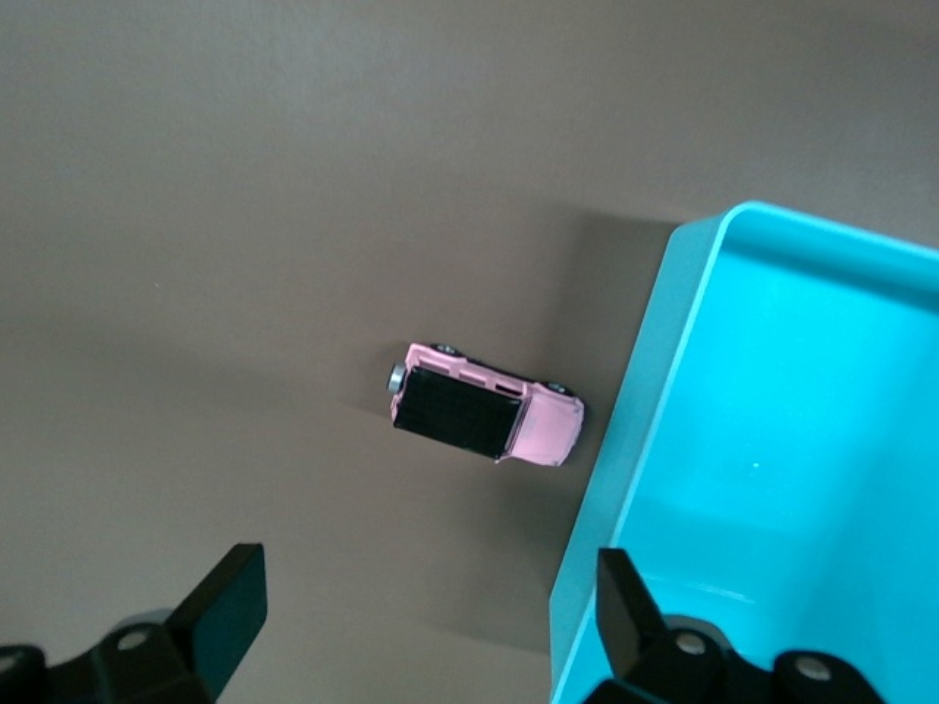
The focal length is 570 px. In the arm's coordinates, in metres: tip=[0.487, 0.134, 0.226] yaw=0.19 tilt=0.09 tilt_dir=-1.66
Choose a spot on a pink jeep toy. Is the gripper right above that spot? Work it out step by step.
Pink jeep toy: at (458, 402)
Going straight down, the gripper lands at: (459, 392)
Offset right in the image ≈ 0.000 m
Offset up in the image ≈ -0.006 m
Image right, in the arm's axes = (cos(yaw), sin(yaw)) = (cos(0.19), sin(0.19)) = (0.982, 0.189)
Image up, in the arm's axes = (-sin(yaw), cos(yaw)) = (-0.189, 0.982)
Move = offset right × image right + offset up × image up = 0.000 × (0.982, 0.189) + (-0.006) × (-0.189, 0.982) = (0.001, -0.006) m
Goal = tip + move = (0.487, 0.134) + (0.001, -0.006) = (0.488, 0.128) m
Distance to move = √(0.001² + (-0.006)²) = 0.006 m
Lined up (within 0.02 m)? 0.006 < 0.02, so yes
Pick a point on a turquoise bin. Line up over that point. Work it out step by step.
Turquoise bin: at (765, 483)
Going straight down, the gripper lands at: (459, 392)
Offset right in the image ≈ 0.212 m
Offset up in the image ≈ -0.082 m
Image right, in the arm's axes = (cos(yaw), sin(yaw)) = (cos(0.19), sin(0.19)) = (0.982, 0.189)
Image up, in the arm's axes = (-sin(yaw), cos(yaw)) = (-0.189, 0.982)
Move = offset right × image right + offset up × image up = 0.212 × (0.982, 0.189) + (-0.082) × (-0.189, 0.982) = (0.224, -0.040) m
Goal = tip + move = (0.487, 0.134) + (0.224, -0.040) = (0.711, 0.094) m
Distance to move = √(0.224² + (-0.040)²) = 0.228 m
Lined up already (within 0.02 m)? 0.228 ≥ 0.02, so no
